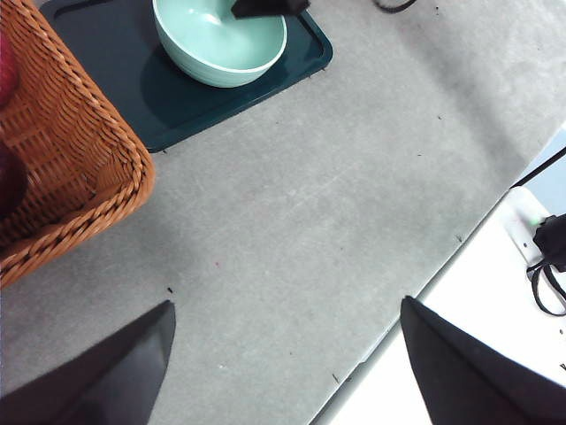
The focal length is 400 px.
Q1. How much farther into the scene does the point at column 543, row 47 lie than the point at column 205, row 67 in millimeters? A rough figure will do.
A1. 337 millimeters

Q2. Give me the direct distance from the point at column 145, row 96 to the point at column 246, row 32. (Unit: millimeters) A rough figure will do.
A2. 125 millimeters

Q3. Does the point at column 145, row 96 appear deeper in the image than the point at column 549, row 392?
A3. yes

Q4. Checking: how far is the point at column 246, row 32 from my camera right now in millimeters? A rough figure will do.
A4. 412 millimeters

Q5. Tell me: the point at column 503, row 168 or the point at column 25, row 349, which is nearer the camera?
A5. the point at column 25, row 349

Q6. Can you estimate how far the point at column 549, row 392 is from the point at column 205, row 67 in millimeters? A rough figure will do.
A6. 333 millimeters

